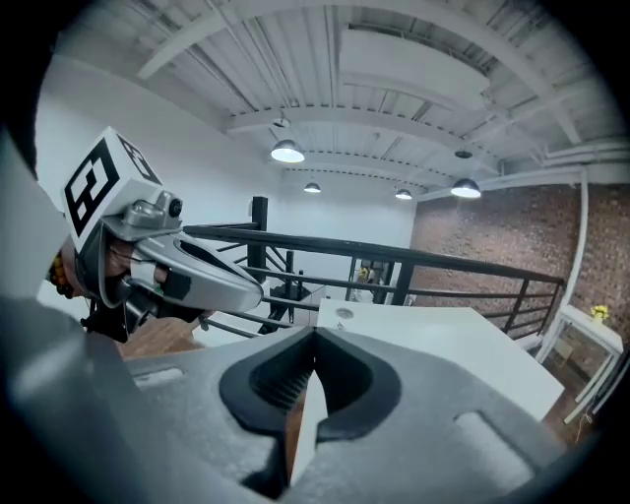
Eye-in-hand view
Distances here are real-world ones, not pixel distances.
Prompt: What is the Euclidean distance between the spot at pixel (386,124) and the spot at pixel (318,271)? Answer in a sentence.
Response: It's about 5.03 m.

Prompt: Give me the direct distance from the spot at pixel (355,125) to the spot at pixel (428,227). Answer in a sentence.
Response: It's about 4.31 m.

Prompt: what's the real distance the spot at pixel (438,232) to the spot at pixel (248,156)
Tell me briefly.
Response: About 5.76 m, straight-line.

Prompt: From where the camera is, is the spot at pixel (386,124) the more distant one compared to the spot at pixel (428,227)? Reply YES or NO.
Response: NO

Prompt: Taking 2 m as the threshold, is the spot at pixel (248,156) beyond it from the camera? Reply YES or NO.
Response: YES

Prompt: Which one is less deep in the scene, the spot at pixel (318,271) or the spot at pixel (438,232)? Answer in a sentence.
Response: The spot at pixel (438,232) sits closer.

